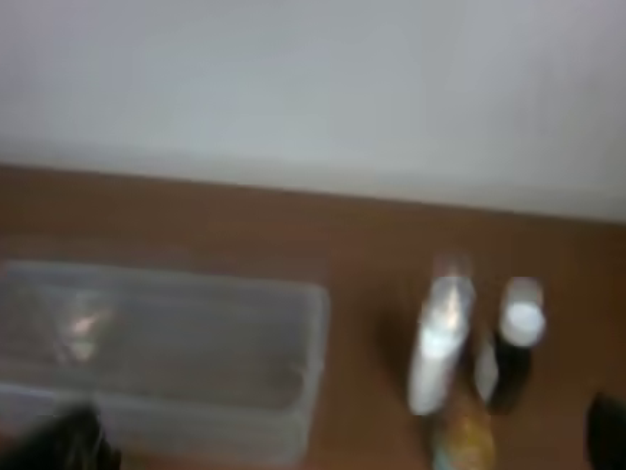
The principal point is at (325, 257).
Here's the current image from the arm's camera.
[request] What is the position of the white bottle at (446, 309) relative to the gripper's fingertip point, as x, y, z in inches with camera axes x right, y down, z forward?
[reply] (3.6, 0.2, 10.2)
